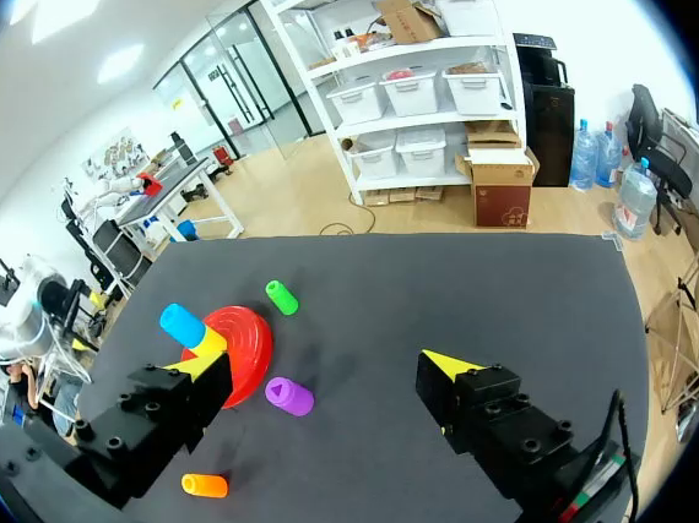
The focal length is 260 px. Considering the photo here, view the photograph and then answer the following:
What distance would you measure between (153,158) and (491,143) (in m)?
4.694

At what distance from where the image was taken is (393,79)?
1.172 m

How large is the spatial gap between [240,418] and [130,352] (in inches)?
16.55

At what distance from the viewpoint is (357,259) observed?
1.338ft

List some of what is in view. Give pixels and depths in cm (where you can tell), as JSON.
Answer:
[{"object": "blue cylinder", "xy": [182, 323], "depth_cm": 28.1}, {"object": "purple cylinder", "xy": [287, 397], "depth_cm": 23.2}, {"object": "green cylinder", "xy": [282, 295], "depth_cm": 35.0}, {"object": "orange cylinder", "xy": [206, 484]}]

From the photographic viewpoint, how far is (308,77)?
47.12 inches

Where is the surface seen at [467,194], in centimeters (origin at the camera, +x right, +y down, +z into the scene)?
(77.2, -43.7, 152.5)

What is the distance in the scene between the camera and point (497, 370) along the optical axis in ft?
0.245

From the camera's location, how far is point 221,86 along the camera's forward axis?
10.637ft

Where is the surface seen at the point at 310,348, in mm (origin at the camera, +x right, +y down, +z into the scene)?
(-50, 114, 325)

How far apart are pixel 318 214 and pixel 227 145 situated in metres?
3.301

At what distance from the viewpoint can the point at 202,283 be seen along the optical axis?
50.6 cm

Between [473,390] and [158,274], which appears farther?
[158,274]

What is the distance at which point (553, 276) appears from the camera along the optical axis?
27.0 cm

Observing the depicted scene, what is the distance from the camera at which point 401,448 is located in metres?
0.208

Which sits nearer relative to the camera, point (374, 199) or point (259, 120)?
point (374, 199)

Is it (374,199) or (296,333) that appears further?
(374,199)

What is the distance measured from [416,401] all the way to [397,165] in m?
1.606
